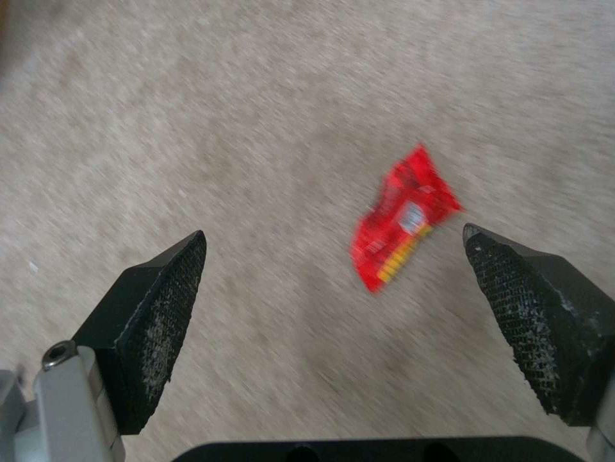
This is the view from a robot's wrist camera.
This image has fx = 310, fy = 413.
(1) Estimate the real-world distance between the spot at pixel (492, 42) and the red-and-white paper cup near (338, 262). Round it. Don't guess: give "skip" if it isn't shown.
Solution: skip
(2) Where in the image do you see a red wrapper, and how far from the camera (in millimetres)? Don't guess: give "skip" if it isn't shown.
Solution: (401, 218), 208 mm
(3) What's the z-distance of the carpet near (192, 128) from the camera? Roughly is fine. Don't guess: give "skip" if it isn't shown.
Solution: 283 mm
